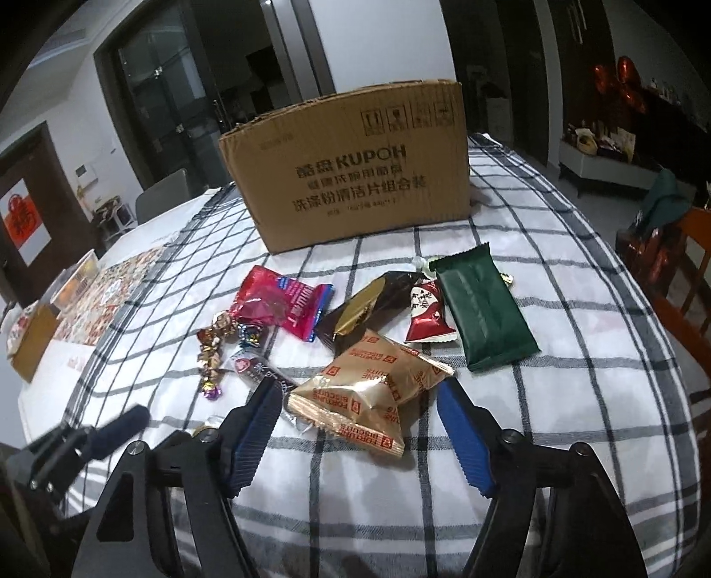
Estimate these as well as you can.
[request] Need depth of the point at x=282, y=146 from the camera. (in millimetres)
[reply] 211 millimetres or so.
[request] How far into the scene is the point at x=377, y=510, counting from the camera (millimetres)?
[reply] 116 millimetres or so.
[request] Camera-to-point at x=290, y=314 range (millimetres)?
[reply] Roughly 209 millimetres from the viewpoint.
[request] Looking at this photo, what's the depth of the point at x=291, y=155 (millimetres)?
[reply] Somewhere near 218 millimetres.
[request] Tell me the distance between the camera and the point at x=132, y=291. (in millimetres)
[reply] Roughly 377 millimetres.
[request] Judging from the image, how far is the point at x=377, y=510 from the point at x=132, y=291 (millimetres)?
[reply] Best guess: 520 millimetres.
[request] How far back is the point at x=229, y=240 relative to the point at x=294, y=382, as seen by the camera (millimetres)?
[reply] It's 202 millimetres deeper.
